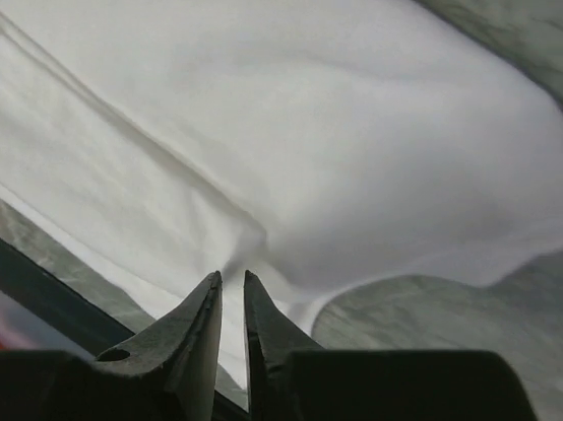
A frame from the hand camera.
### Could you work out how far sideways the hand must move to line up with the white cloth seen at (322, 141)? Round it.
I'd say 3 centimetres right.

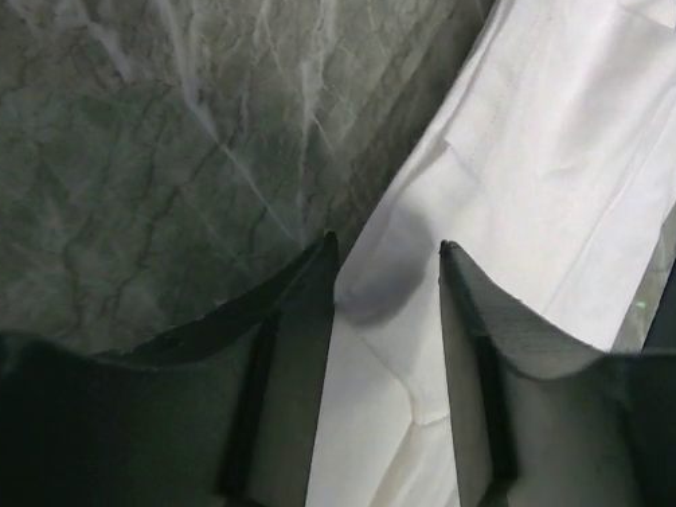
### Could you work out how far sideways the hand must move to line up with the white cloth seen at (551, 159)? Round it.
I'd say 6 centimetres right.

